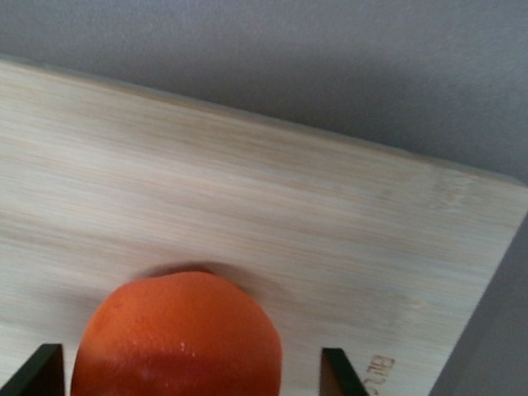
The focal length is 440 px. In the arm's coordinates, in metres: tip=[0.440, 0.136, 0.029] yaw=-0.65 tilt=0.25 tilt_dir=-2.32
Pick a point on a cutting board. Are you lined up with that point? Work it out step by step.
Cutting board: at (21, 190)
Going straight down, the gripper lands at: (192, 371)
Error right in the image: about -0.063 m
Error up in the image: about 0.066 m
Image right, in the arm's axes = (cos(yaw), sin(yaw)) = (cos(-0.65), sin(-0.65)) = (0.796, -0.605)
Image up, in the arm's axes = (-sin(yaw), cos(yaw)) = (0.605, 0.796)
Move = error right * image right + error up * image up = -0.063 * (0.796, -0.605) + 0.066 * (0.605, 0.796) = (-0.010, 0.091) m
Goal = tip + move = (0.440, 0.136) + (-0.010, 0.091) = (0.430, 0.227) m
Length of the move = sqrt((-0.010)^2 + 0.091^2) = 0.092 m
Lined up (within 0.02 m)? 0.092 >= 0.02, so no
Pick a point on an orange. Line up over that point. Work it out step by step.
Orange: at (175, 385)
Going straight down, the gripper lands at: (192, 371)
Error right in the image: about -0.001 m
Error up in the image: about 0.022 m (as if seen from straight overhead; perspective puts the point's pixel below the landing spot)
Image right, in the arm's axes = (cos(yaw), sin(yaw)) = (cos(-0.65), sin(-0.65)) = (0.796, -0.605)
Image up, in the arm's axes = (-sin(yaw), cos(yaw)) = (0.605, 0.796)
Move = error right * image right + error up * image up = -0.001 * (0.796, -0.605) + 0.022 * (0.605, 0.796) = (0.013, 0.018) m
Goal = tip + move = (0.440, 0.136) + (0.013, 0.018) = (0.453, 0.154) m
Length of the move = sqrt(0.013^2 + 0.018^2) = 0.022 m
Lined up before moving (within 0.02 m)? 0.022 >= 0.02, so no
